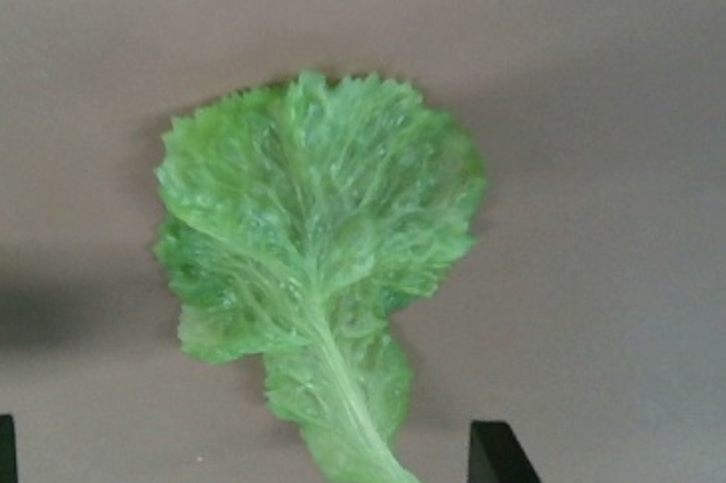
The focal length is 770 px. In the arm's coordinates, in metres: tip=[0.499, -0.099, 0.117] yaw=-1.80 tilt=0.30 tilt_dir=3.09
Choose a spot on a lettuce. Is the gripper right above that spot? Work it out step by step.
Lettuce: at (320, 198)
Going straight down, the gripper lands at: (246, 220)
Error right in the picture ≈ 0.025 m
Error up in the picture ≈ 0.004 m
Picture right, in the arm's axes = (cos(yaw), sin(yaw)) = (cos(-1.80), sin(-1.80)) = (-0.227, -0.974)
Picture up, in the arm's axes = (-sin(yaw), cos(yaw)) = (0.974, -0.227)
Move = error right · picture right + error up · picture up = 0.025 · (-0.227, -0.974) + 0.004 · (0.974, -0.227) = (-0.002, -0.025) m
Target = tip + move = (0.499, -0.099) + (-0.002, -0.025) = (0.497, -0.124) m
Distance to move = √((-0.002)² + (-0.025)²) = 0.025 m
Lined up (within 0.02 m)? 0.025 ≥ 0.02, so no
